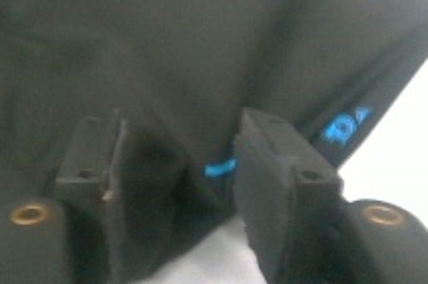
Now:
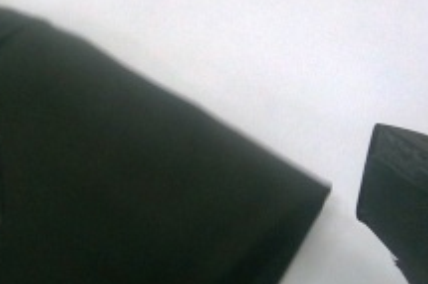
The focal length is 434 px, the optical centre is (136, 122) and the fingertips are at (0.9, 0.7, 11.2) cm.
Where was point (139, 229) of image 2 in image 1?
[254, 42]
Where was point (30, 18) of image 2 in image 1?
out of view
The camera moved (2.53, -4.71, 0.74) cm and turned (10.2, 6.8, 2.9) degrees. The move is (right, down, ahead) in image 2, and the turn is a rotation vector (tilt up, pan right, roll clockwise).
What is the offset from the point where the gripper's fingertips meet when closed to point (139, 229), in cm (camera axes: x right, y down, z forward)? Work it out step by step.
In image 1: (254, 42)
Lens distortion: small
With the camera's turn undone = (254, 42) rotated by (-10.2, -6.8, -2.9) degrees = (196, 117)
Shift in y = 117 - 229 = -112 px
Pixels from centre = 117 - 122 = -5 px
Depth = (focal length * move down - pixels from centre * move ahead) / shift = (434 * (-4.71) - (-5) * 0.74) / (-112) = (-2044.14 - (-3.7)) / (-112) = -2040.44 / (-112) = 18.2 cm
Right of the camera = (x - centre x) * depth / focal length = (139 - 136) * 18.2 / 434 = 0.1 cm
Down from the camera = (y - centre y) * depth / focal length = (229 - 122) * 18.2 / 434 = 4.5 cm
From the fingertips = (right, down, depth) - fingertips = (0.1, 4.5, 18.2) - (0.9, 0.7, 11.2) = (-0.8, 3.8, 7.0) cm
Between the fingers? no
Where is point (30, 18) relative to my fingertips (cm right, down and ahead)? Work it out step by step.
In image 1: out of view, so can't triangulate
Depth by eye: about 26.8 cm
Right of the camera = (x - centre x) * depth / focal length = (30 - 136) * 26.8 / 434 = -6.5 cm
Down from the camera = (y - centre y) * depth / focal length = (18 - 122) * 26.8 / 434 = -6.4 cm
From the fingertips = (right, down, depth) - fingertips = (-6.5, -6.4, 26.8) - (0.9, 0.7, 11.2) = (-7.4, -7.1, 15.6) cm
Between the fingers? no
